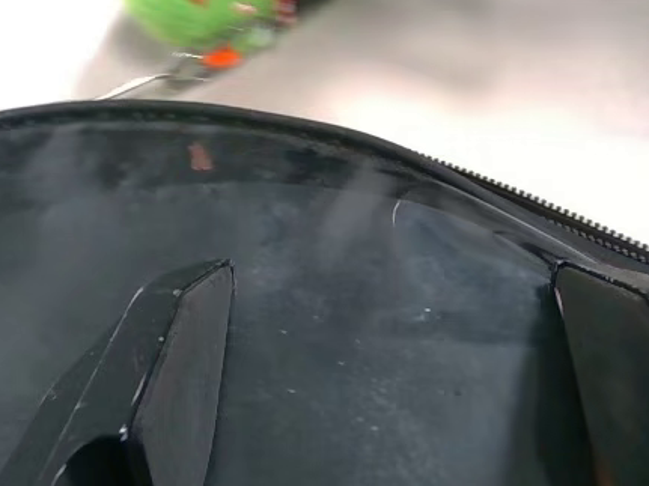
- front-most of the spot at 26,182, the spot at 339,402: spot at 339,402
- closer one (the spot at 381,148, the spot at 167,71): spot at 381,148
- the spot at 185,241 depth value (centimeters): 12
- distance from camera to the spot at 386,169 (centimeters): 12
- the spot at 393,367 depth estimate (centimeters): 10
- straight-line distance the spot at 185,241 to the spot at 386,169 (centimeters): 4
- spatial distance the spot at 339,402 to the spot at 381,148 (centimeters): 5
